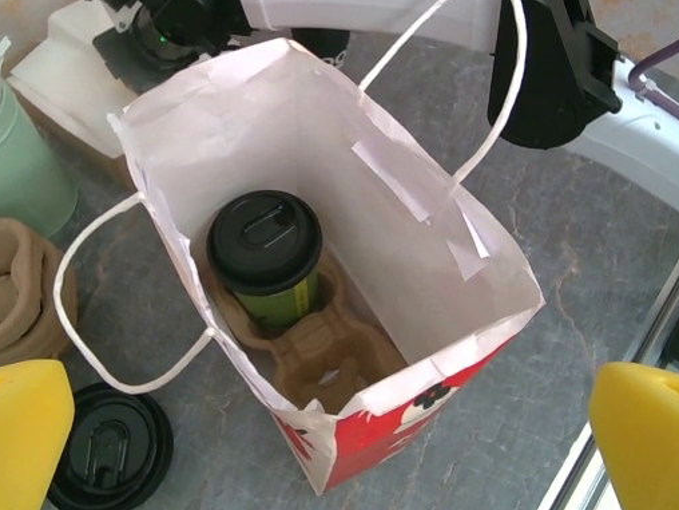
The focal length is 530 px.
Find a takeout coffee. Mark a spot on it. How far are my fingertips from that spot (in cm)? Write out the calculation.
Where the fingertips would meet: at (329, 386), depth ~ 9.4 cm
Takeout coffee: at (265, 250), depth ~ 38.5 cm
Forward = object depth - fingertip depth = 38.5 - 9.4 = 29.1 cm
Right of the fingertips ~ -4.3 cm
Down from the fingertips ~ 0.9 cm
Distance = sqrt(forward**2 + right**2 + down**2) = sqrt(29.1**2 + (-4.3)**2 + 0.9**2) = 29.4 cm
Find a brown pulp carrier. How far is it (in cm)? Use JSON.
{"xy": [326, 354], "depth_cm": 44.0}
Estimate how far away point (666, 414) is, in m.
0.074
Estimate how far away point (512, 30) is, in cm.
29.7
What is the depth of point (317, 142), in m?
0.370
